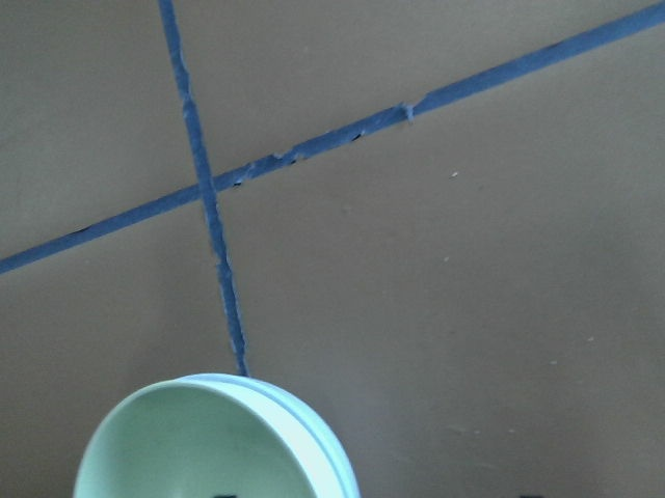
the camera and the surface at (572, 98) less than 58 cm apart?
yes

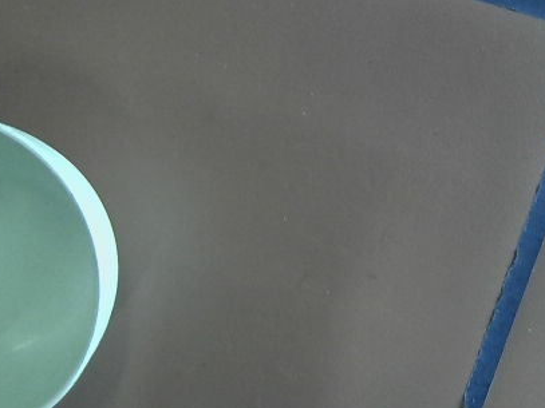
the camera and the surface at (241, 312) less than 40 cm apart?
yes

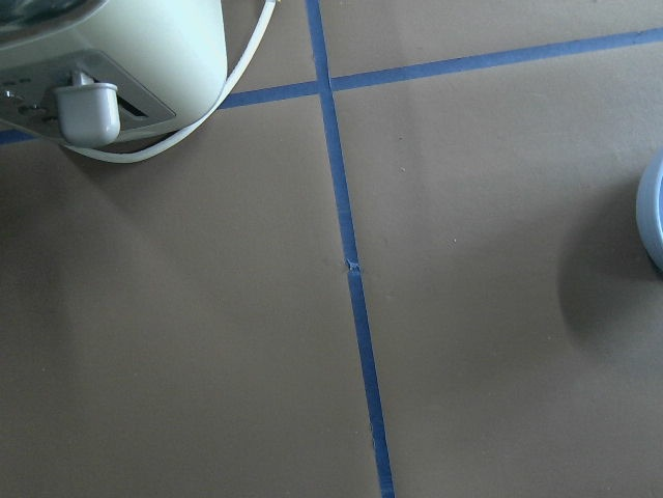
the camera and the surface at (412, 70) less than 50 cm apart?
yes

